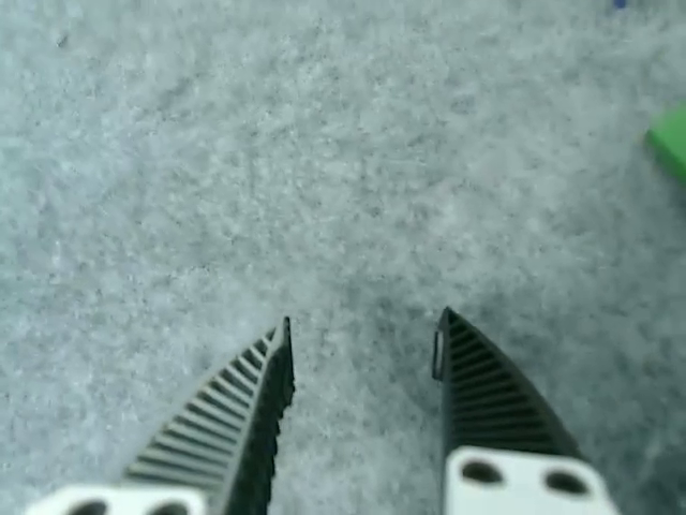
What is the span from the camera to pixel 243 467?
82mm

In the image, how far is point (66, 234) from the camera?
8.05 inches

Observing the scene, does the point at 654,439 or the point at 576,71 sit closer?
the point at 654,439

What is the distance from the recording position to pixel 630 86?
0.149 meters

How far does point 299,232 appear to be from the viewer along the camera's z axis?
0.502 feet

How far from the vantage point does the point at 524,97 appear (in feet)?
0.504

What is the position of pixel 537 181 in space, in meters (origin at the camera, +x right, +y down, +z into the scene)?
(0.061, -0.021, 0.145)

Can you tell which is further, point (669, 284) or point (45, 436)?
point (45, 436)

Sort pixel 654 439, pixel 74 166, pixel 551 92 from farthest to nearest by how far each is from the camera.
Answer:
pixel 74 166
pixel 551 92
pixel 654 439

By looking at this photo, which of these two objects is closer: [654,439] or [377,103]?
[654,439]

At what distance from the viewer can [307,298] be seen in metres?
0.148

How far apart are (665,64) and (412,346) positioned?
116 millimetres

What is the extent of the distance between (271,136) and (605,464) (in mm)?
137

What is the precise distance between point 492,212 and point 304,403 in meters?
0.079

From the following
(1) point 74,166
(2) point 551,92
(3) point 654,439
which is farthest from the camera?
(1) point 74,166

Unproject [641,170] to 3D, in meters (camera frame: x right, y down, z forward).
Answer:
(0.089, -0.023, 0.140)

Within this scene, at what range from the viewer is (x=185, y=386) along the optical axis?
0.164 m

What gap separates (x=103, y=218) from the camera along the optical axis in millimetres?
200

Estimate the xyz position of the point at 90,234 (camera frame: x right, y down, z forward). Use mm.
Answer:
(-99, -7, 200)

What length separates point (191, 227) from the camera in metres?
0.181

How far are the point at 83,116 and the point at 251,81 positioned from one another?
8.6cm

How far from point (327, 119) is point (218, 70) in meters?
0.058

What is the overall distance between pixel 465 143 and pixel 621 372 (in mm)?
77
